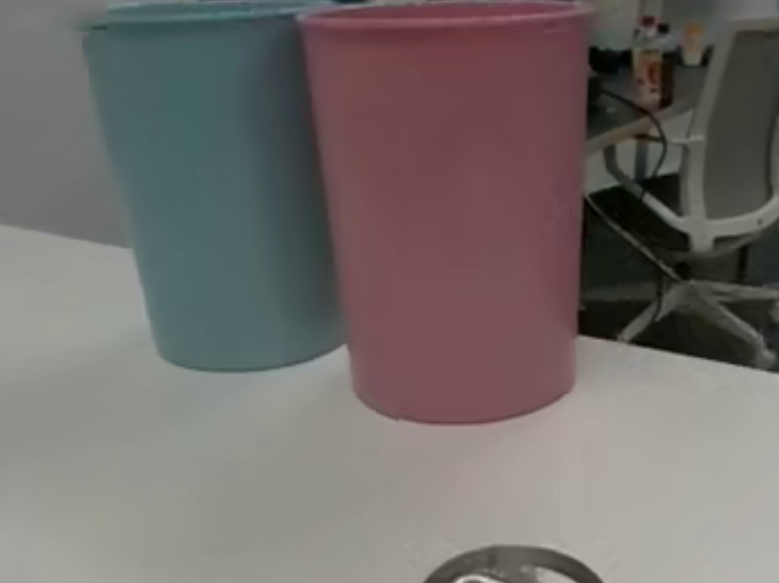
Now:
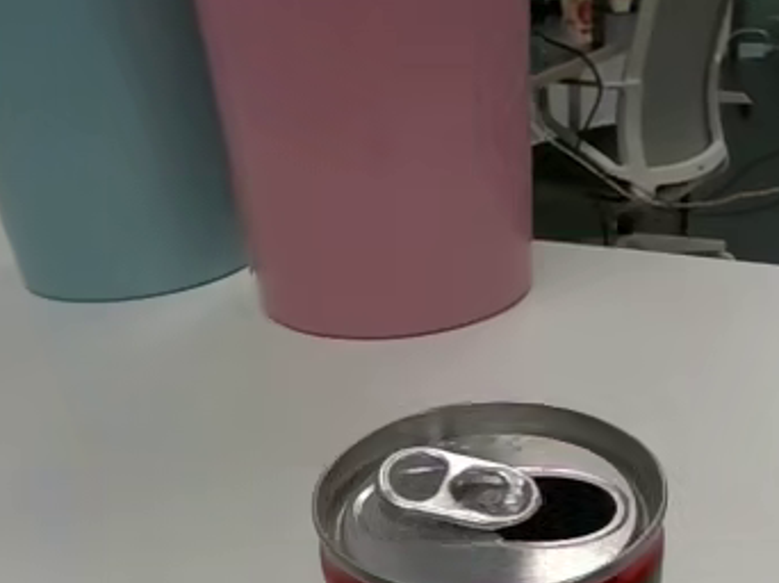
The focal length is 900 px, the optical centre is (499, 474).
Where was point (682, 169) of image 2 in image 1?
[740, 222]
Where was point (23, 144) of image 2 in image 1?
[171, 247]
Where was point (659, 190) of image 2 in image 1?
[717, 241]
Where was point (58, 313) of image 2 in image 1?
[185, 379]
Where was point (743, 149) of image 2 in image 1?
out of view
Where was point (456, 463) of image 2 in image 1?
out of view
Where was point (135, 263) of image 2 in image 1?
[250, 342]
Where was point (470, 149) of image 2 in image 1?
[528, 281]
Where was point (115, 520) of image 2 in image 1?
[241, 567]
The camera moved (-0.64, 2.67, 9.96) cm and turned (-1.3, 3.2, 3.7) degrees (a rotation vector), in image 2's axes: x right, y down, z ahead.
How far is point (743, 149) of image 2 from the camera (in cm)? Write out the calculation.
Same point in image 1: out of view, so can't triangulate
Depth ≈ 419.1 cm
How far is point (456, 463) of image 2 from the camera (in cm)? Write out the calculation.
Same point in image 1: out of view, so can't triangulate
Depth ≈ 13.7 cm
